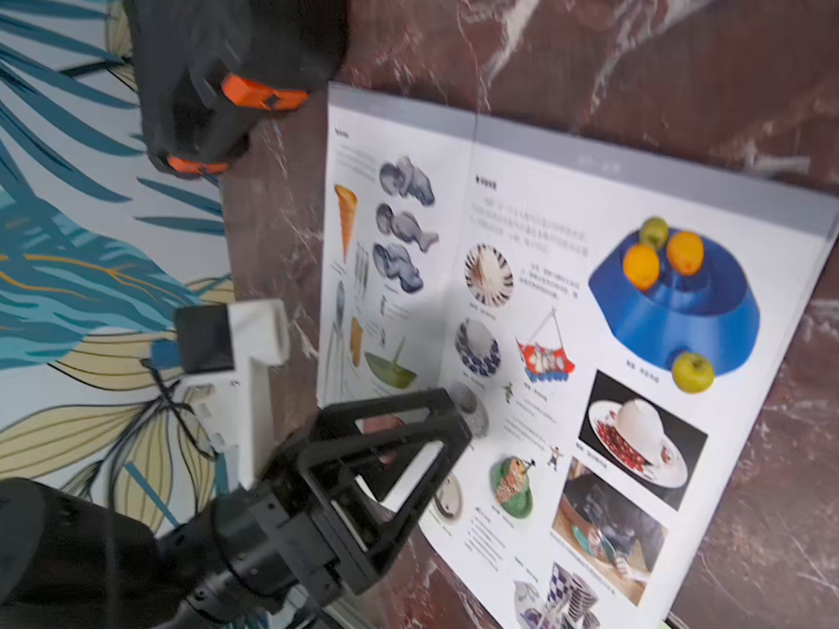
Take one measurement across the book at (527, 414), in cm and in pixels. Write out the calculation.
Physical size ~ 26.1 cm
Edge pixels: (484, 606), (590, 140)
Size in pixels = sqrt((590 - 484)**2 + (606 - 140)**2) = 478 px
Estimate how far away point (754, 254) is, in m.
0.18
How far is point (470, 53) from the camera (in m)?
0.27
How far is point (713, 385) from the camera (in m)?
0.20
